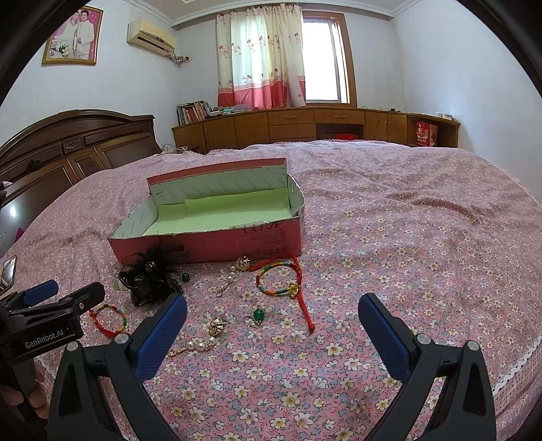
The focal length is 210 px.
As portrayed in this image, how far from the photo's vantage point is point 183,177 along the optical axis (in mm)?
346

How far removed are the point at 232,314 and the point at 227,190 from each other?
24.9cm

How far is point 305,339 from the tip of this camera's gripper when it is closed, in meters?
0.051

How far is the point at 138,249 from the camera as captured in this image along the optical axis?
0.772 feet

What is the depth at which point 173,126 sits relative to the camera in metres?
2.067

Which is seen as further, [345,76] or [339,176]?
[345,76]

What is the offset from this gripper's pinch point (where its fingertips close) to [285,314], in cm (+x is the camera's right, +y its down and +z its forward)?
(1.1, 3.1, 3.9)

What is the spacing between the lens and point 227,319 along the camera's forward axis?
17.2 cm

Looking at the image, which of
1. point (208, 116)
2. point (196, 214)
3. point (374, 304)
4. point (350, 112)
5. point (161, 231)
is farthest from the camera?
point (208, 116)

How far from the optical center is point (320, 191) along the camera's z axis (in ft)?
1.247

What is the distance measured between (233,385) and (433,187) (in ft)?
1.673

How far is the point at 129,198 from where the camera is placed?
51.5cm

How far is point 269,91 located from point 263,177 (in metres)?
2.344

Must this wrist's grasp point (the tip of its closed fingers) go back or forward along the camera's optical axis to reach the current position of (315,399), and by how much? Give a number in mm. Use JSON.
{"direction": "back", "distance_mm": 29}

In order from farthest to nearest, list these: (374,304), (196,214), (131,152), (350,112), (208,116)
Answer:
(208,116)
(350,112)
(131,152)
(196,214)
(374,304)

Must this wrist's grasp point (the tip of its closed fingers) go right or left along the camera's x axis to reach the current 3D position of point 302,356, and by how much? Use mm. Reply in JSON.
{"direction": "right", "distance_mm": 21}

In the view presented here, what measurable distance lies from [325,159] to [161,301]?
508 millimetres

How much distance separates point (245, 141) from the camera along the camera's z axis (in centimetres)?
214.1

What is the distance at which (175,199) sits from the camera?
371mm

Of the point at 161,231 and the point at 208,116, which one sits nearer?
the point at 161,231

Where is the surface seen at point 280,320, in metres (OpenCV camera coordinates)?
(0.007, 0.071, 0.165)

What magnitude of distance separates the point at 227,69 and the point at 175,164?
6.237 feet

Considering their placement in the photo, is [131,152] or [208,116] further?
[208,116]

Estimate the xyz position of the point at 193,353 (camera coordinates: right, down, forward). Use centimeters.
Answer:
(-6.4, 9.5, 14.1)

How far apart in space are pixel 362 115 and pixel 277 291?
2455 mm

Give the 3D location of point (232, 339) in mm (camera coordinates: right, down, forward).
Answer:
(-32, 83, 152)

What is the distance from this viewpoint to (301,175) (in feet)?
1.509
